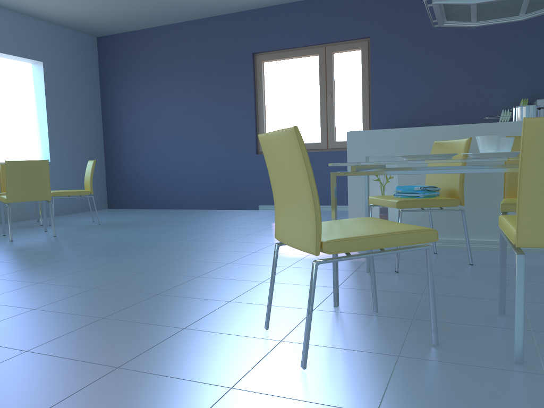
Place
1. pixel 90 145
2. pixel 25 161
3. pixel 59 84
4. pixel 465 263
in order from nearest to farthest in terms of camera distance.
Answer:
pixel 465 263
pixel 25 161
pixel 59 84
pixel 90 145

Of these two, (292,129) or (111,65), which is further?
(111,65)

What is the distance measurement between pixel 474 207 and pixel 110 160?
213 inches

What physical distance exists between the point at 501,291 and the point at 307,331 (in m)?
0.85

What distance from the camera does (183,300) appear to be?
2104 mm

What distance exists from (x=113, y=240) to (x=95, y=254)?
617 mm

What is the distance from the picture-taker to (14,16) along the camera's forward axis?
562cm

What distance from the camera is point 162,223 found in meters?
4.96

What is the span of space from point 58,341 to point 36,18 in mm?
5528

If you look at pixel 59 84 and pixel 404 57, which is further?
pixel 59 84

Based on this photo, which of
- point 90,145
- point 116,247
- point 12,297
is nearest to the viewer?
point 12,297

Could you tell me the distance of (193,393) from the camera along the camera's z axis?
4.08ft

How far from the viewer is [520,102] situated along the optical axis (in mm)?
4772

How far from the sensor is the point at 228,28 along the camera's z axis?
5.99 m

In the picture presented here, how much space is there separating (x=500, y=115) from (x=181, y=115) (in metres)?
3.91

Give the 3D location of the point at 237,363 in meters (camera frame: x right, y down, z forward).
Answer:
(-0.10, 0.48, 1.42)

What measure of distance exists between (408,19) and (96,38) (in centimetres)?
439

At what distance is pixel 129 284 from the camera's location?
243cm

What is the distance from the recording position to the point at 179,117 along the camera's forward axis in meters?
6.40

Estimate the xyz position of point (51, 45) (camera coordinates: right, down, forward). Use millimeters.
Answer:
(-2860, -2055, 6104)

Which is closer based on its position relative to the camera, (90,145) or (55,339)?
(55,339)

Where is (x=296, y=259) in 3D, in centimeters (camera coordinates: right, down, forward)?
(15, 34, 291)

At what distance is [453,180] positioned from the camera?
2611 millimetres
